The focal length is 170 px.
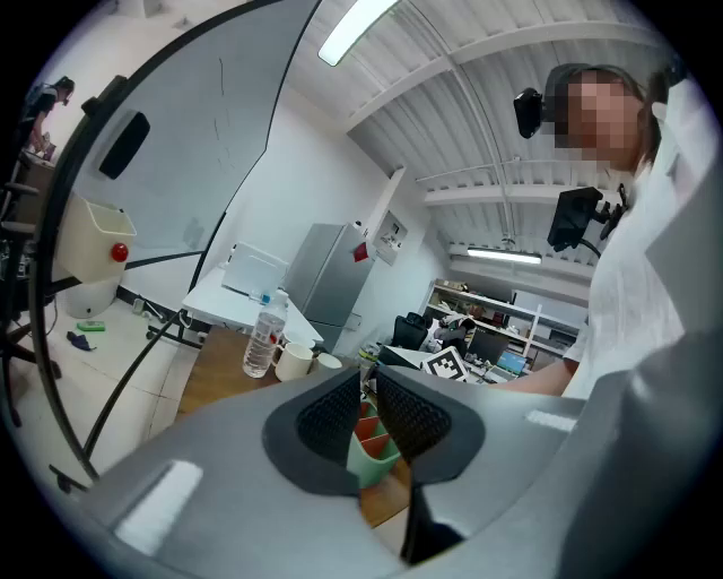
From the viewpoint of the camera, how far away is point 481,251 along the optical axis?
8.241ft

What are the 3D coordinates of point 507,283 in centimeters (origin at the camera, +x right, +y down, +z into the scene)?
(299.0, -8.4, 292.0)

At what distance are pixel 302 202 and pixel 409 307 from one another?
228.9 cm

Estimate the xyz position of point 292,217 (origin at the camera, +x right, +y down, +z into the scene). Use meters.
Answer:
(-0.734, -0.717, 1.609)

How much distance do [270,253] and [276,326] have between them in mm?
1450

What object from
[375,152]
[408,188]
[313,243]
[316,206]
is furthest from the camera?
[408,188]

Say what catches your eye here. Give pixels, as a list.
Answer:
- pen holder (372, 452)

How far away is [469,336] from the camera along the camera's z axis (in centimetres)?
135.9

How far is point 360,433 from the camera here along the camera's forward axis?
285mm

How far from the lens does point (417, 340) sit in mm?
2105

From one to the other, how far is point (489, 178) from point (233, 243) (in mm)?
3042

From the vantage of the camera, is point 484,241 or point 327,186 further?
point 484,241

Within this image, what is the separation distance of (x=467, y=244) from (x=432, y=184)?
5.616 feet

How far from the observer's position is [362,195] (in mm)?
2034

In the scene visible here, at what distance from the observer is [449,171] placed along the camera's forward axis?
1944mm

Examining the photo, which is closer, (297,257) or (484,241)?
(297,257)

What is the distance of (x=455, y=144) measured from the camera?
59.63 inches

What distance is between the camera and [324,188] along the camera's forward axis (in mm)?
1741
